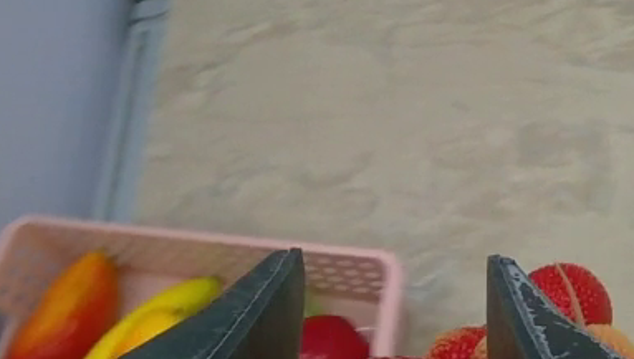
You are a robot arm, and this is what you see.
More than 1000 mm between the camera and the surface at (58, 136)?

No.

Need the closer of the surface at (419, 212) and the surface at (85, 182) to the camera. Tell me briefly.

The surface at (419, 212), it seems.

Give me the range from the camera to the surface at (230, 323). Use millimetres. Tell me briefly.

Estimated at 103 mm.

